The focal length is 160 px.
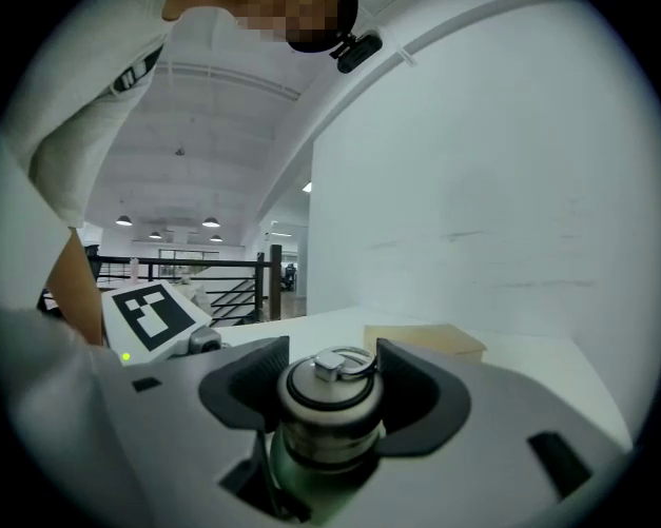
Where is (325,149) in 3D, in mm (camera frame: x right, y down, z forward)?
(-43, -906, 1090)

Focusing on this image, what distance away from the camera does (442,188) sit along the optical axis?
444mm

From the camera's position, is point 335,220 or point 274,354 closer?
point 274,354

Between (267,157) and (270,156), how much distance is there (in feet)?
1.236

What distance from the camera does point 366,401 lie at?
0.068 m

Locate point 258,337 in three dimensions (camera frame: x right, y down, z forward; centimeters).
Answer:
(-19.3, 19.9, 38.7)

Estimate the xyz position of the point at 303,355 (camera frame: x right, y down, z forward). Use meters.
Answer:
(-0.059, 0.198, 0.315)

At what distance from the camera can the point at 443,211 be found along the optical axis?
0.448 metres

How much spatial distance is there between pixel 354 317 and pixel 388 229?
1.261 feet

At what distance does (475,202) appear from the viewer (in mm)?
360

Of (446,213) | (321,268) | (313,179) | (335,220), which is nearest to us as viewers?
(446,213)

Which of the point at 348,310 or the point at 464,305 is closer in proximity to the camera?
the point at 464,305

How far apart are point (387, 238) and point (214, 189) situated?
5188 mm

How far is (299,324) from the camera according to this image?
51.1cm

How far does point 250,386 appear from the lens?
2.66 inches

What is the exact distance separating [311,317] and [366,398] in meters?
0.536

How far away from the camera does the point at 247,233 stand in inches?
191.37

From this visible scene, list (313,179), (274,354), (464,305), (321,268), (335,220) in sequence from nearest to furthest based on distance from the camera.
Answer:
1. (274,354)
2. (464,305)
3. (335,220)
4. (321,268)
5. (313,179)

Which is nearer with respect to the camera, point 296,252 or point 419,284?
point 419,284

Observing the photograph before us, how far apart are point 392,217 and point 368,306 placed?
40.6cm

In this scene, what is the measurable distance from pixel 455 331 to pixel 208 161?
478.4cm

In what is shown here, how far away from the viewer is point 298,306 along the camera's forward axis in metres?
3.907

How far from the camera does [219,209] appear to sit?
4.356 m
